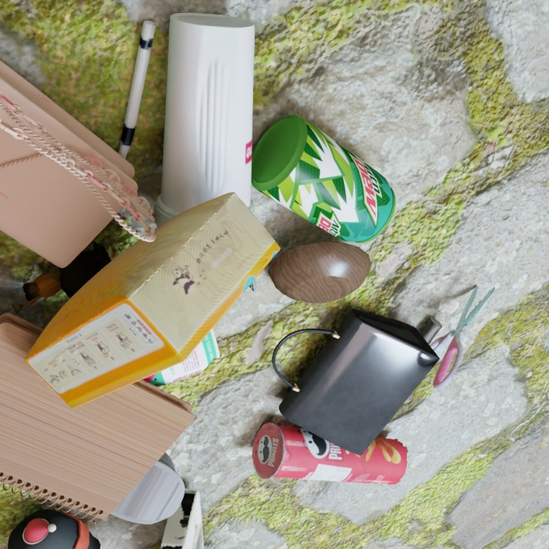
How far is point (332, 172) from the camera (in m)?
0.679
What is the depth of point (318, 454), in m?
0.949
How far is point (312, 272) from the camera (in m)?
0.773
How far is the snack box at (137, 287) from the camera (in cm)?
59.0
